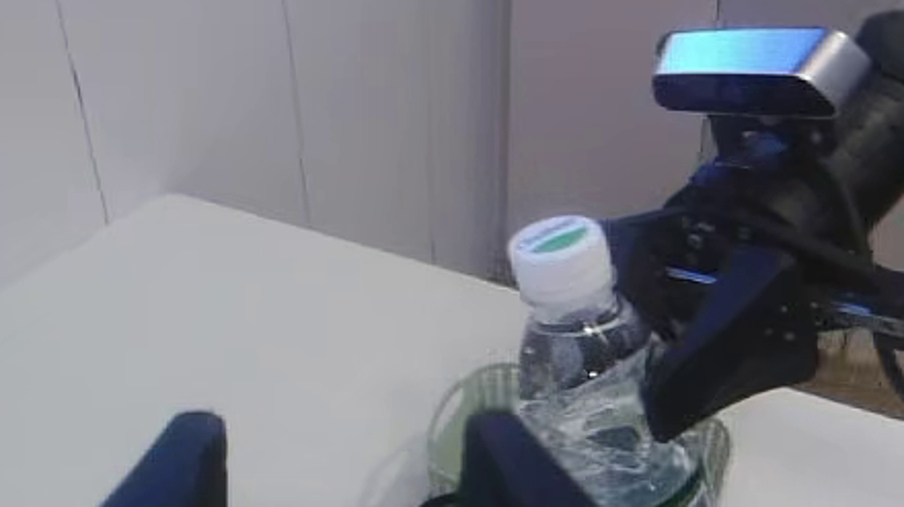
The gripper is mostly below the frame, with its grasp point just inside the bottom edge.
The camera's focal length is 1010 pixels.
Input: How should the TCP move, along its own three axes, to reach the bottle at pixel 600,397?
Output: Right by 9.6 centimeters, down by 11.9 centimeters, forward by 21.6 centimeters
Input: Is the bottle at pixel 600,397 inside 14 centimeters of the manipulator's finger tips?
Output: Nope
